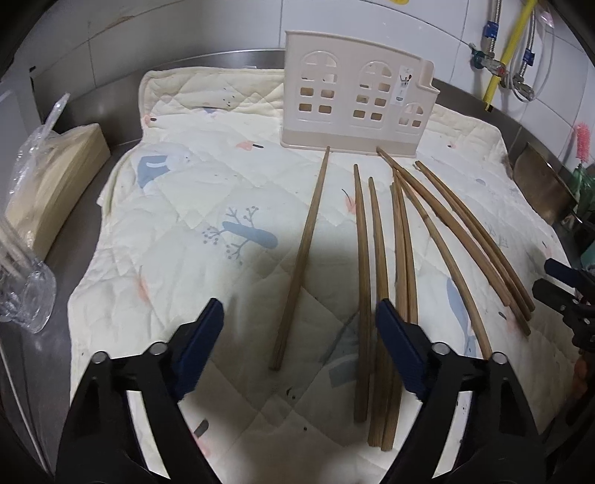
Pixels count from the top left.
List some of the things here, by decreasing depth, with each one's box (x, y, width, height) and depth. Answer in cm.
- beige plastic basket: [281, 31, 158, 126]; 20.6 cm
- white quilted mat: [68, 68, 509, 416]; 19.3 cm
- wooden chopstick: [354, 164, 18, 259]; 13.6 cm
- wooden chopstick: [368, 177, 25, 270]; 11.5 cm
- wooden chopstick: [381, 179, 28, 272]; 9.6 cm

